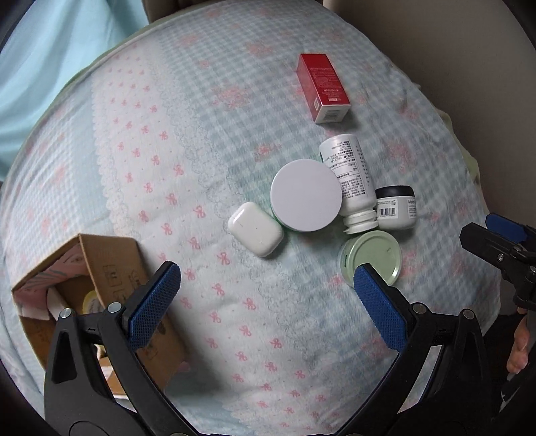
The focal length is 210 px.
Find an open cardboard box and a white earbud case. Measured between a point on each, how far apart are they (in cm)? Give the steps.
Open cardboard box: at (101, 268), depth ≈ 14.0 cm
White earbud case: at (256, 229), depth ≈ 21.9 cm
Offset across the image ≈ 14.9 cm
Depth offset = 21.9 − 14.0 = 7.9 cm
Straight-line distance = √(offset across the image² + depth offset²) = √(14.9² + 7.9²) = 16.9 cm
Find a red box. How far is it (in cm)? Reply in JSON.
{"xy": [323, 87], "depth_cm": 22.7}
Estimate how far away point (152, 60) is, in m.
0.284
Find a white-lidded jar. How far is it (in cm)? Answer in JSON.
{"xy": [306, 195], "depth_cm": 19.0}
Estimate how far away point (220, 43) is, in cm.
28.9
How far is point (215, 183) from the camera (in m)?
0.241
